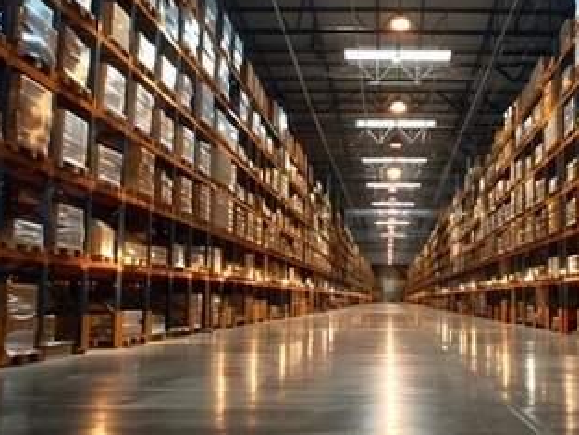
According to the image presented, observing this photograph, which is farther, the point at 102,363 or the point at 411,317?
the point at 411,317

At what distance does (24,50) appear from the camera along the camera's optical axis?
746cm

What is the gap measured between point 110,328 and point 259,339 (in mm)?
2460

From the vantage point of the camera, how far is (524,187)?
17481mm

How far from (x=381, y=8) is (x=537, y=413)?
14.3 meters

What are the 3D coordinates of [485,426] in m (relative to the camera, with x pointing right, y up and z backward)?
(1.06, -1.14, -3.58)

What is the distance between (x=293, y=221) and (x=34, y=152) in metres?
18.5

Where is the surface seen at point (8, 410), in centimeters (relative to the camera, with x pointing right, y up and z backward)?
(-170, -119, -453)

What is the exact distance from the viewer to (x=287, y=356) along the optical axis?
8.14m

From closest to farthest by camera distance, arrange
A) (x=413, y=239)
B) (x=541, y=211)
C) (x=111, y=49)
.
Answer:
(x=111, y=49) < (x=541, y=211) < (x=413, y=239)

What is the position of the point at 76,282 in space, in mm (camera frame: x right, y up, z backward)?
(-3358, -1039, -11613)

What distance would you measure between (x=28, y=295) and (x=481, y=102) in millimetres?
18630

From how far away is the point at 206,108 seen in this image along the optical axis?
14013mm

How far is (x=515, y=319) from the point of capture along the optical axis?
62.6 feet

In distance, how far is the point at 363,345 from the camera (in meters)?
9.90

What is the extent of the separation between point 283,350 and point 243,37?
12418 millimetres

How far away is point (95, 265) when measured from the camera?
9.24 m

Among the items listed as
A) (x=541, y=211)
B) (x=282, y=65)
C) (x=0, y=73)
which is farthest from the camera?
(x=282, y=65)

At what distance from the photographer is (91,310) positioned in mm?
10504

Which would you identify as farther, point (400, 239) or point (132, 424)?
point (400, 239)

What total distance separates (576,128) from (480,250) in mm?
12582

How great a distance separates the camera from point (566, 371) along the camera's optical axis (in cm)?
619
